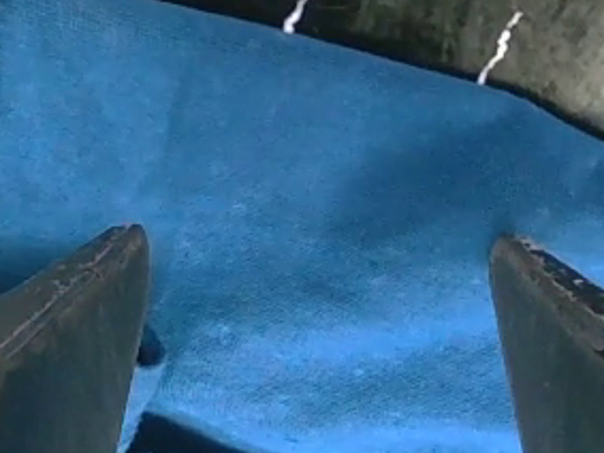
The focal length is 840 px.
Depth of pixel x=259, y=161 from the viewer?
A) 6 inches
B) 3 inches
Answer: A) 6 inches
Depth reading at pixel x=513, y=88?
A) 6 inches
B) 10 inches
Answer: A) 6 inches
Camera distance of pixel x=594, y=58?
A) 4 inches
B) 9 inches
C) 6 inches
D) 3 inches
Answer: C) 6 inches
is the camera less than 13 inches away from pixel x=395, y=33
A) Yes
B) No
Answer: A) Yes
